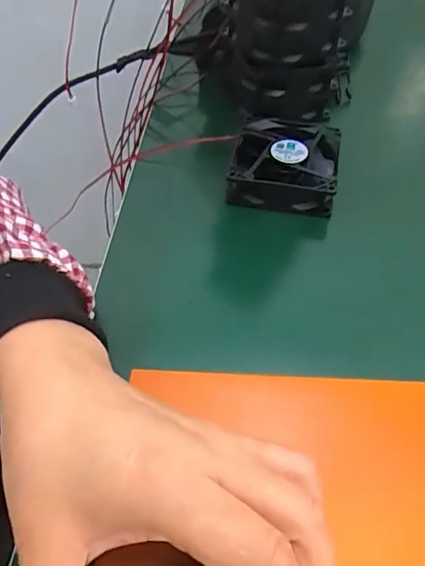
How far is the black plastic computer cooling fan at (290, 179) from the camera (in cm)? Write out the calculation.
Edge pixels: (231, 159), (337, 173)
Physical size ≈ 8.4 cm
Size in the image = √((337 - 231)² + (173 - 159)²) = 107 px
Focal length ≈ 490 px
Depth = focal length × physical size / size in the image = 490 × 8.4 / 107 = 38.5 cm
